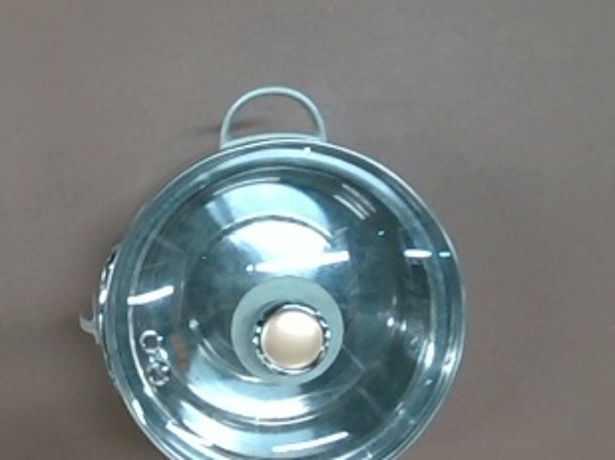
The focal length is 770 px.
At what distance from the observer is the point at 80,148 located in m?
0.616

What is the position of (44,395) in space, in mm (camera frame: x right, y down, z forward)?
(-221, 139, 622)

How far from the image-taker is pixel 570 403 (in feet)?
2.219

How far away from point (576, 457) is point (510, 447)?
0.058m

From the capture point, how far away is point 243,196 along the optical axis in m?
0.590

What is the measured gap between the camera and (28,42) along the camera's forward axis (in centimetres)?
60.7

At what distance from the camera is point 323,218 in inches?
23.76

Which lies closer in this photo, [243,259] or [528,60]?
[243,259]

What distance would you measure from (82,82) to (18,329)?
0.210m

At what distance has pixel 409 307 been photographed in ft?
1.873

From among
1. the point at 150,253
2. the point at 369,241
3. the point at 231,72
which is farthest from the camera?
the point at 231,72

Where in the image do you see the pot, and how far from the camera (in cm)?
(285, 335), 46.3 cm

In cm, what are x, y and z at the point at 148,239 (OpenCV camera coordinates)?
(-11.2, 0.7, 53.2)

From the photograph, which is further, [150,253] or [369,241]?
[369,241]

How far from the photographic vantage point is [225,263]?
599 millimetres

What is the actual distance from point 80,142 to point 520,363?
41.1 cm

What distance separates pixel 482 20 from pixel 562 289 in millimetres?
232

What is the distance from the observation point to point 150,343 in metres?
0.548
